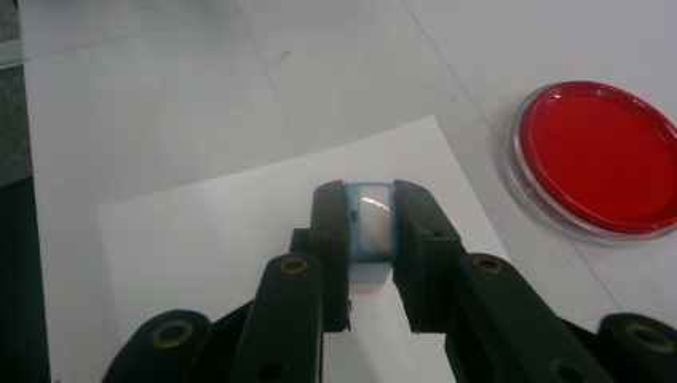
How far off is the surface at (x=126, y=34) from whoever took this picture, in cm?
Around 17.7cm

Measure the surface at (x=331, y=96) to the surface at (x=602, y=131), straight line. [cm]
Around 12.6cm

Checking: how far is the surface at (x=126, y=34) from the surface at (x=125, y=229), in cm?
Around 10.7cm

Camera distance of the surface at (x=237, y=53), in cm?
Around 17.7cm

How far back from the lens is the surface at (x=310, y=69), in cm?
Around 17.6cm

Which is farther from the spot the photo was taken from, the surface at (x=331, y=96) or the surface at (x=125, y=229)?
The surface at (x=331, y=96)

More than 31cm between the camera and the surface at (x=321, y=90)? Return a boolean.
False

